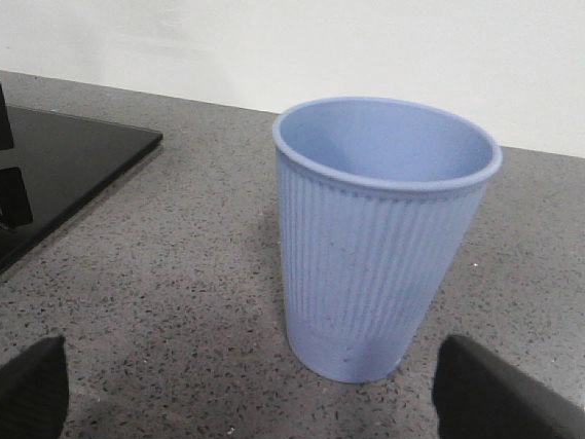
In the end effector frame, what up/down move lines me up with the pale blue ribbed cup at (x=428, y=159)? Roughly is fine. -> Just 3 cm up.
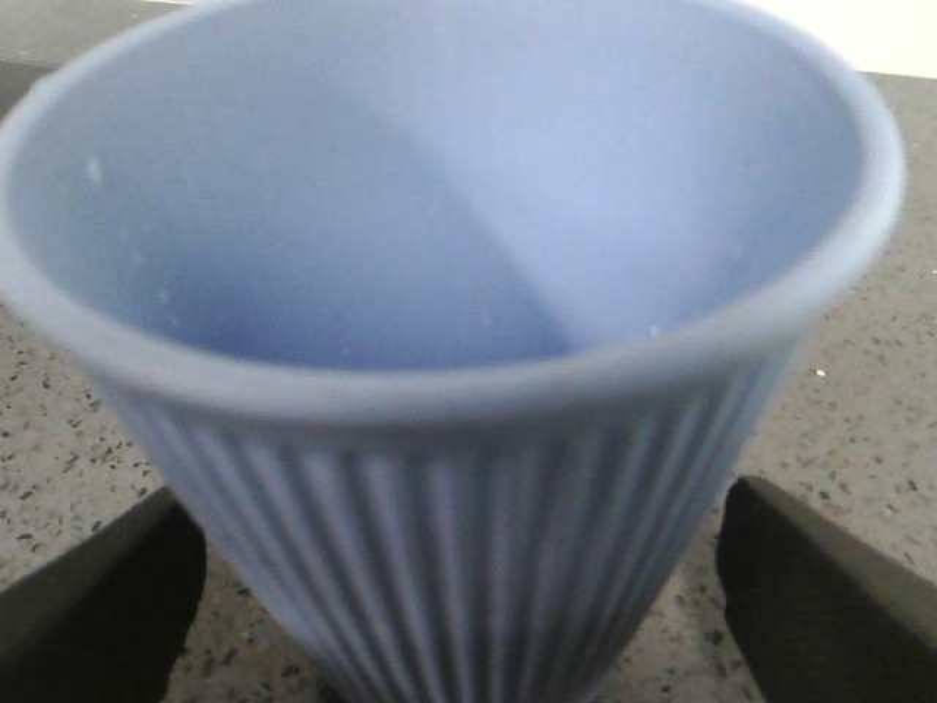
In the end effector frame, what up/down move lines me up with the pale blue ribbed cup? Roughly is fine. -> Just 3 cm up.
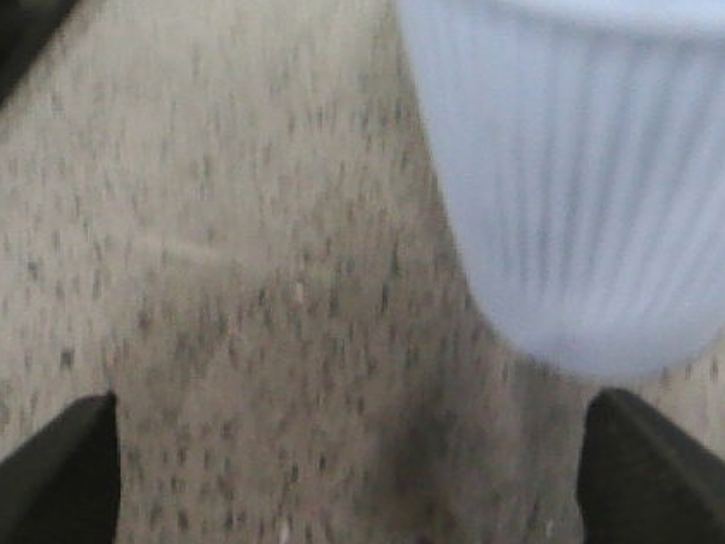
In the end effector frame, what up/down move lines me up with the pale ribbed cup? Roughly is fine. -> Just 4 cm up.
